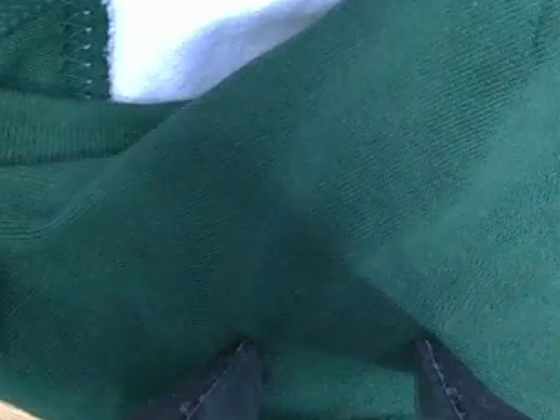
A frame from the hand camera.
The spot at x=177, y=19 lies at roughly 12.4 centimeters from the camera.
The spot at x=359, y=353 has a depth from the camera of 14.4 centimeters.
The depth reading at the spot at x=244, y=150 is 12.1 centimeters.
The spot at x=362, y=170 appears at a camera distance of 12.5 centimeters.
